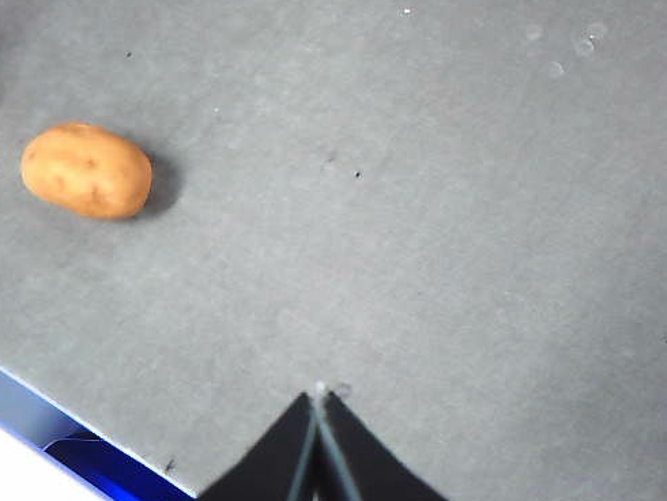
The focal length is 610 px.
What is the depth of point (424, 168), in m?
0.466
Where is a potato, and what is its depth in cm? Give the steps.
Position in the image: (83, 168)
Edges: (27, 146), (148, 193)
Apparent size = √((148 - 27)² + (193 - 146)²) = 130 px
Real size ≈ 8.7 cm
Distance = focal length · real size / apparent size = 610 · 8.7 / 130 = 40.8 cm
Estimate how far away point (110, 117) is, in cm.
48.5
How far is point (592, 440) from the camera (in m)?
0.401
